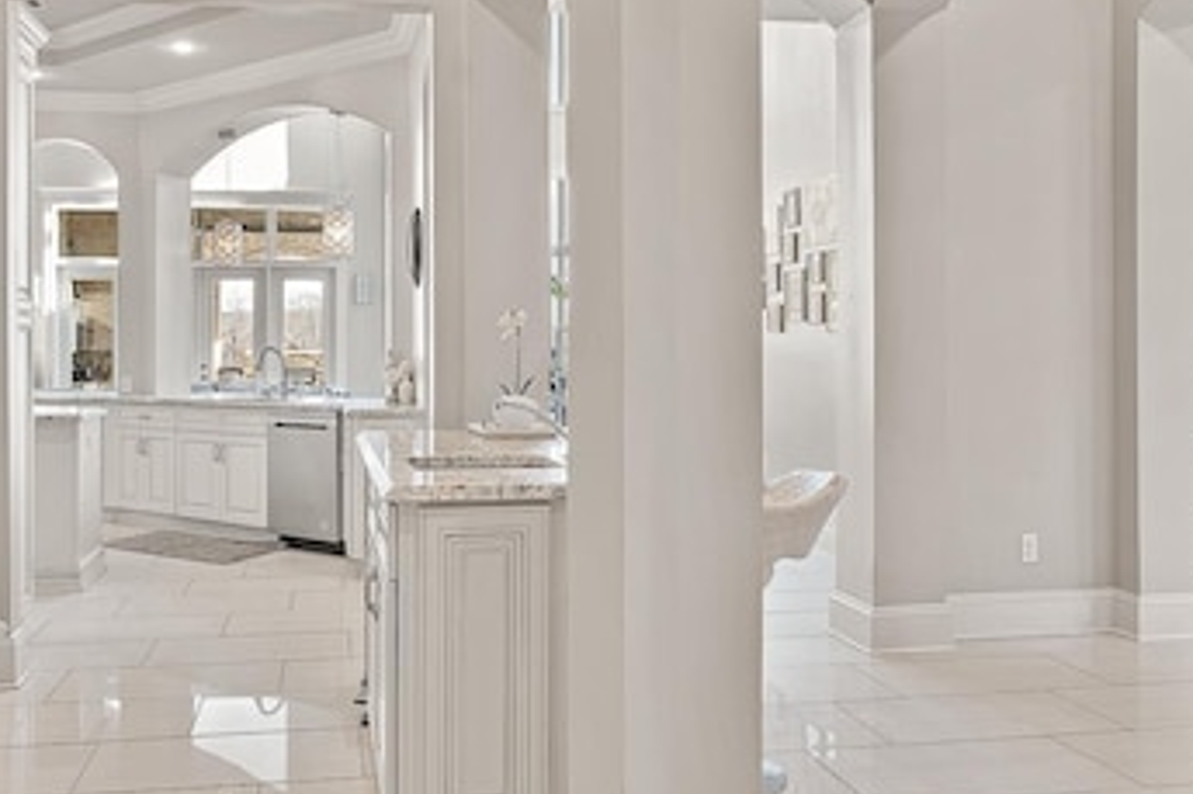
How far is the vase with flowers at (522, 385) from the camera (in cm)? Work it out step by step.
Opposite edges: (522, 308), (522, 434)
Physical size ~ 38.3 cm
Size in the image = 434 - 308 = 126 px
Focal length ~ 1110 px
Depth = focal length * physical size / size in the image = 1110 * 38.3 / 126 = 337.4 cm
